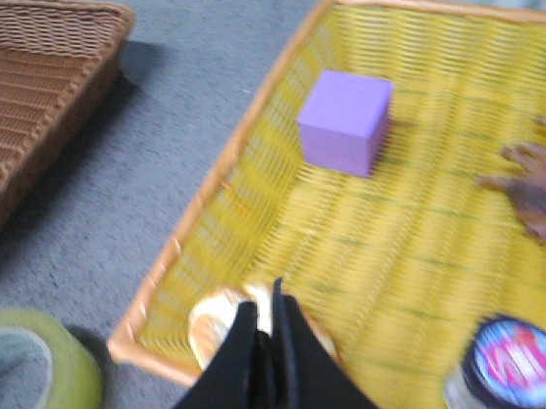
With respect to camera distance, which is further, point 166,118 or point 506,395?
point 166,118

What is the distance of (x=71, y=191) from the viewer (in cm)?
45.8

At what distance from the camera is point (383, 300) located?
0.358m

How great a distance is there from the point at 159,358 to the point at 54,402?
0.243ft

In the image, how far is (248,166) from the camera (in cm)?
39.6

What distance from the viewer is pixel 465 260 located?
37.2 centimetres

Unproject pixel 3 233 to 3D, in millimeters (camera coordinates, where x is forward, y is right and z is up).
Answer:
(434, -244, -26)

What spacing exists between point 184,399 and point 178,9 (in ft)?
2.083

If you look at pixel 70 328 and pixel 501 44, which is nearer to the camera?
pixel 70 328

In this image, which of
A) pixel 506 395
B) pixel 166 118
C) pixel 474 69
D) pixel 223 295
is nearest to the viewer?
pixel 506 395

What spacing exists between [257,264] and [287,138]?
11.8cm

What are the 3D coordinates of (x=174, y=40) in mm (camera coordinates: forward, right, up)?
(591, -120, 201)

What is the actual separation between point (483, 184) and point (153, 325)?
28.4 cm

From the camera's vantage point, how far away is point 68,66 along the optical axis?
55.5cm

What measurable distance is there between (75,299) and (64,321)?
0.061 ft

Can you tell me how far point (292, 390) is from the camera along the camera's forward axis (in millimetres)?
76

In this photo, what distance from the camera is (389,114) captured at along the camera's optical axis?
0.426m

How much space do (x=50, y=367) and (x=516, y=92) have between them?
45.3cm

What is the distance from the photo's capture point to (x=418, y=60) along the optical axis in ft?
1.570

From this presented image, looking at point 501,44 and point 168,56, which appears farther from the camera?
point 168,56

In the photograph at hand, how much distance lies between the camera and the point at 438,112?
459 mm

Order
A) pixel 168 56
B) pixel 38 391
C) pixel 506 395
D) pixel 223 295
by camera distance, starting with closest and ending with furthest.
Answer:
pixel 506 395
pixel 223 295
pixel 38 391
pixel 168 56

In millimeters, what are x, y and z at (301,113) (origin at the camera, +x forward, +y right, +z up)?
(395, 23, 74)
